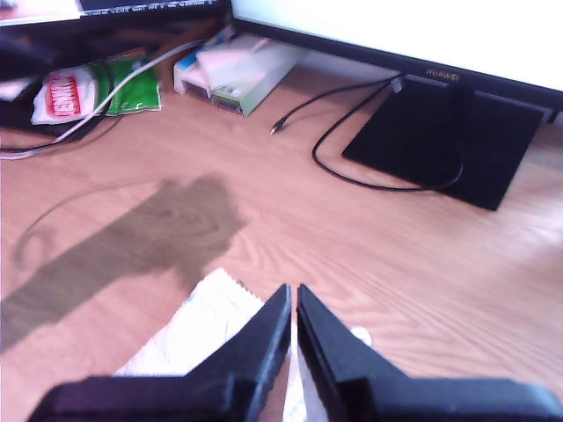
Figure out the depth difference between the spot at pixel (x=268, y=76) and the closer spot at pixel (x=151, y=187)
Give it in meters.
=> Close to 0.08 m.
depth from camera for the spot at pixel (x=244, y=69)
Give it in meters.
=> Maybe 0.56 m.
I'd like the distance from the camera to the spot at pixel (x=337, y=273). Give it in meters.
=> About 0.39 m.
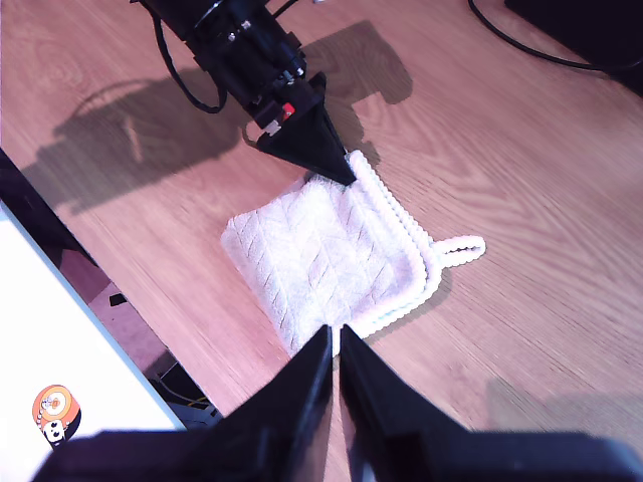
Figure out the depth difference between the spot at pixel (x=384, y=27) and the closer spot at pixel (x=500, y=401)
Give it in meters.
=> Close to 0.12 m.
depth from camera for the spot at pixel (x=149, y=161)
Give it in meters.
=> Maybe 0.44 m.
I'd like the distance from the camera to the spot at pixel (x=336, y=319). Give it in meters.
=> About 0.35 m.
